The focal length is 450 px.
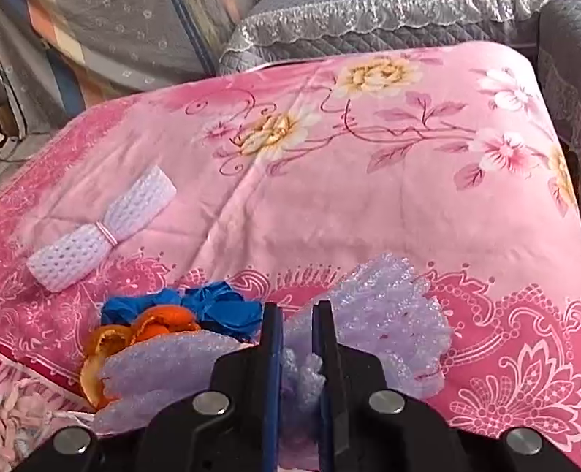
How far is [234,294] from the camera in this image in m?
0.286

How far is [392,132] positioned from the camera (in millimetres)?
387

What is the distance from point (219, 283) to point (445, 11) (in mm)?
1122

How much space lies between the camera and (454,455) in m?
0.067

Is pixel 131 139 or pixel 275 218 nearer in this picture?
pixel 275 218

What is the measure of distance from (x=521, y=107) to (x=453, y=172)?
0.140 meters

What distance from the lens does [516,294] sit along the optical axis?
237 millimetres

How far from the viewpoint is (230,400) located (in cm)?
8.4

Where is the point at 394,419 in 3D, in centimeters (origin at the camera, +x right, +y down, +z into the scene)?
(1.9, 3.4, 7.8)

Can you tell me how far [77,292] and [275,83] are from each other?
35.5 centimetres

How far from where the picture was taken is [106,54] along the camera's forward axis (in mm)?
1993

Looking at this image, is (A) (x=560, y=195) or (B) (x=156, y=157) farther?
(B) (x=156, y=157)

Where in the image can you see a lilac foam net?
(400,325)

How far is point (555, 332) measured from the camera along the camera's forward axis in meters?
0.218

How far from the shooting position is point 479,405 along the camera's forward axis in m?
0.197

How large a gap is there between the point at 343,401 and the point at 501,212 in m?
0.243

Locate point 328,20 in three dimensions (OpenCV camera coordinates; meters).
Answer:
(0.110, -0.628, 1.201)

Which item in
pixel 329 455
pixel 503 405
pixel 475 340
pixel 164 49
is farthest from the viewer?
pixel 164 49
